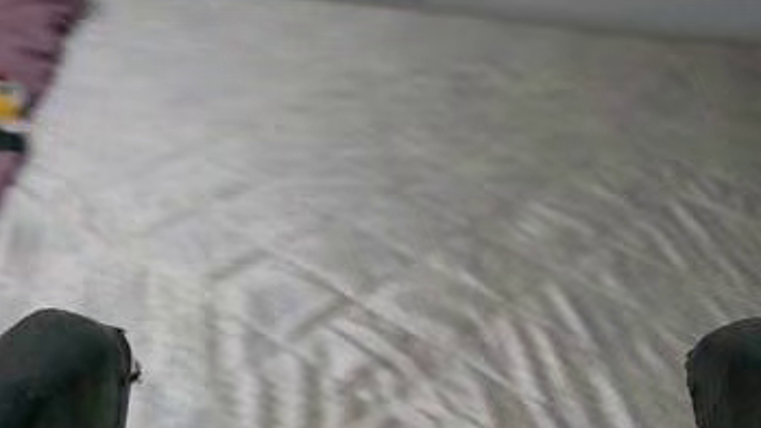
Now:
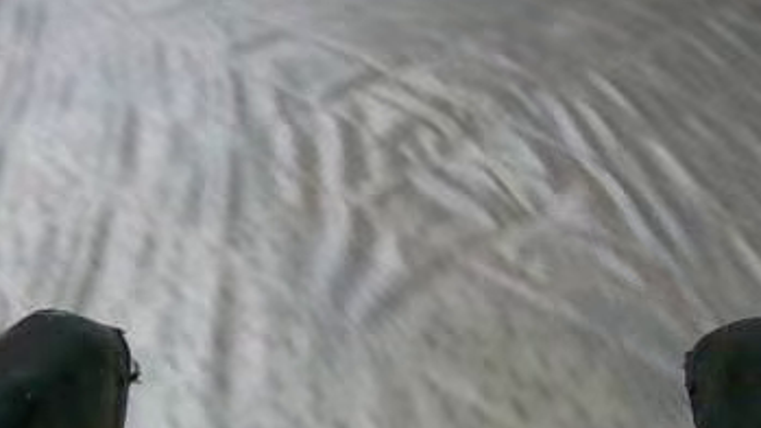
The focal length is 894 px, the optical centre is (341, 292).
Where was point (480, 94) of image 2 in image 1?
[440, 324]
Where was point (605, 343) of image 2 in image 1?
out of view
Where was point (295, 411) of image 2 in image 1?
out of view
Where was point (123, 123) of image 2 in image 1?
hidden
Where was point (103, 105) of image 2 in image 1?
hidden
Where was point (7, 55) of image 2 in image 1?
out of view
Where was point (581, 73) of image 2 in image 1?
[541, 287]
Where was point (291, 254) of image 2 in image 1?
out of view
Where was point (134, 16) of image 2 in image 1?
[120, 238]
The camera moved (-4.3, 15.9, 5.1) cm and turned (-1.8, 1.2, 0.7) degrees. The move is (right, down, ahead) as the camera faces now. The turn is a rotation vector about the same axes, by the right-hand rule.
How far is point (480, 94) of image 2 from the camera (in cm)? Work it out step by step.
Match in image 1: (440, 324)
Lens distortion: small
With the camera's turn undone = (440, 324) rotated by (1.8, -1.2, -0.7) degrees = (421, 295)
Parallax in y = 295 - 94 = 201 px
Pixels from centre = 295 - 292 = 3 px
Depth = (focal length × move down - pixels from centre × move ahead) / parallax = (894 × 15.9 - 3 × 5.1) / 201 = (14214.6 - 15.3) / 201 = 14199.3 / 201 = 70.6 cm
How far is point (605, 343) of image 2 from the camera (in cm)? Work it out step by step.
Match in image 1: out of view, so can't triangulate
Estimated depth ≈ 48.2 cm
